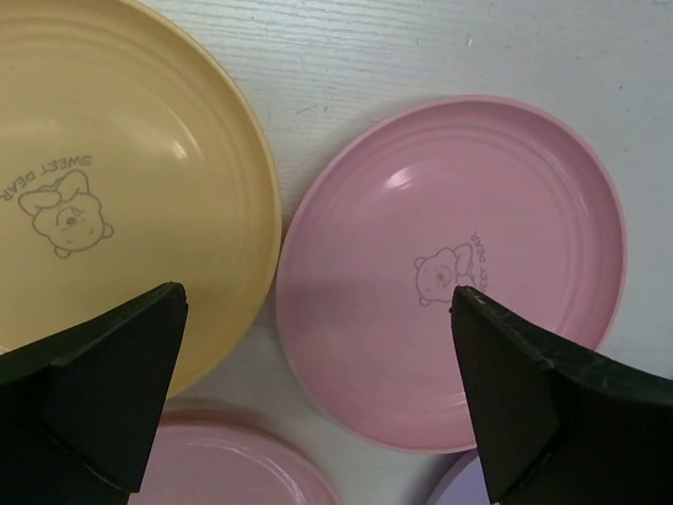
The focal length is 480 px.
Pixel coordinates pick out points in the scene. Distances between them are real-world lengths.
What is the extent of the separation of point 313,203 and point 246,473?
0.537 ft

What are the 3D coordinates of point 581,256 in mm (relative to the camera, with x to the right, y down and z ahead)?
(149, 2, 292)

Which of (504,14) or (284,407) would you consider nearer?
(504,14)

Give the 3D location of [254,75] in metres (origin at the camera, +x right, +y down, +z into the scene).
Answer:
(-0.039, -0.085, 0.230)

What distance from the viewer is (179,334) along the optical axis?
14.9 cm

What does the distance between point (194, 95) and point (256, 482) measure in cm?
21.7

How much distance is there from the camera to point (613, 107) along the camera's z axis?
273mm

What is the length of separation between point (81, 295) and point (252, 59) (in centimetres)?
14.3

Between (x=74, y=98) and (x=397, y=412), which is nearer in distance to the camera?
(x=74, y=98)

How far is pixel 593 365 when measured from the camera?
85 millimetres

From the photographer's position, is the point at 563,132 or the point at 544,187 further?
the point at 544,187

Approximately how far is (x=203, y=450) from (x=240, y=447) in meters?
0.020

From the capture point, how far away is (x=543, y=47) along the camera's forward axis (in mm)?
256

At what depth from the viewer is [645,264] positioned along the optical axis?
30.6 cm

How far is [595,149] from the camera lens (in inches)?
10.95

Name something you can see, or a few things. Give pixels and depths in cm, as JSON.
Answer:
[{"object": "pink plate", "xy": [453, 262], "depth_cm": 27.5}, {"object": "yellow plate", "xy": [85, 176], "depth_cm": 22.5}]

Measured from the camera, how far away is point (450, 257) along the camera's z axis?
0.273 m

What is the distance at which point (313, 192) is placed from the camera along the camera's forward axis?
22.6cm
